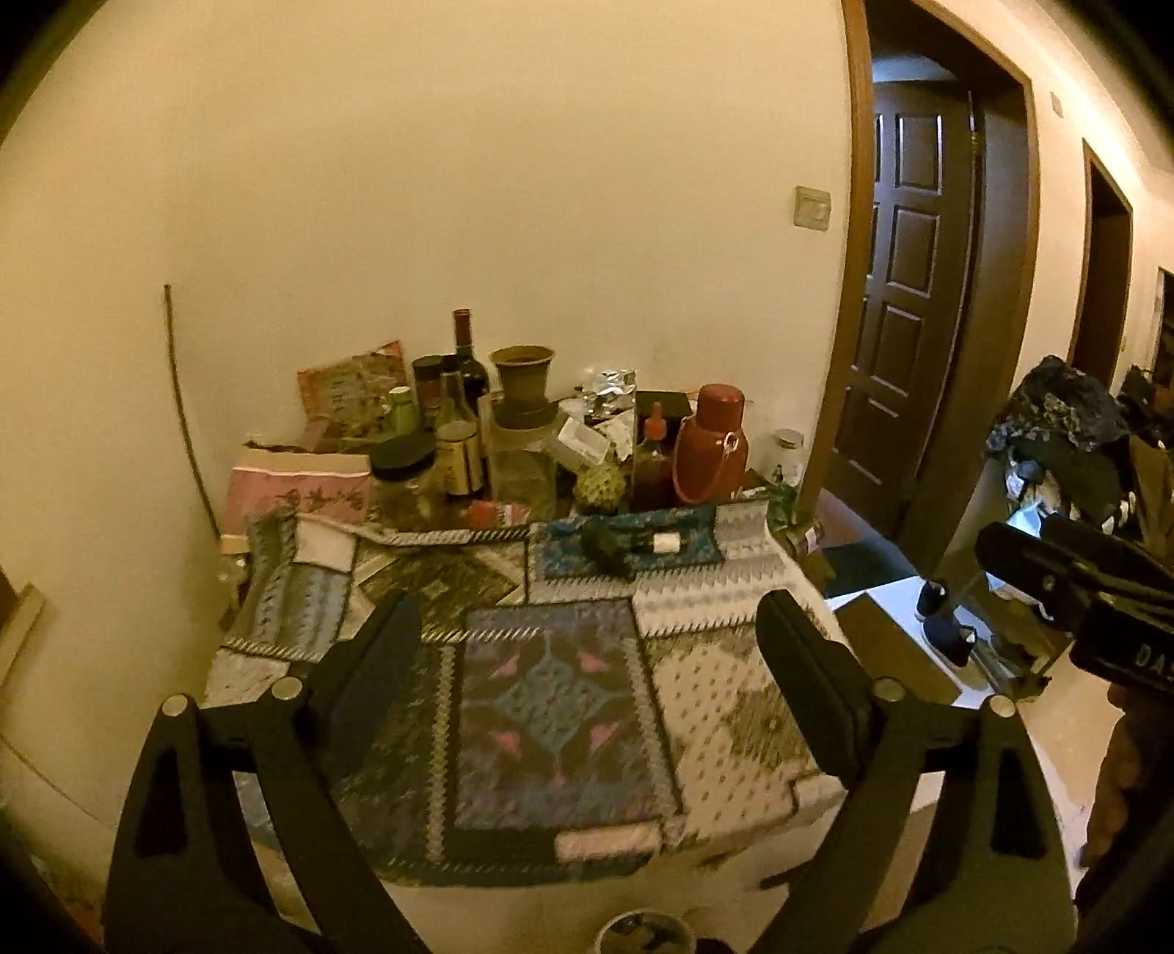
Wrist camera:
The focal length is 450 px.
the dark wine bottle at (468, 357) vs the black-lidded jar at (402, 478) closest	black-lidded jar
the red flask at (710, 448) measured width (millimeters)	98
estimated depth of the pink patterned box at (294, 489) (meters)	0.57
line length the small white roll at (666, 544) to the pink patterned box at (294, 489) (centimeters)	55
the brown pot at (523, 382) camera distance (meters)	0.56
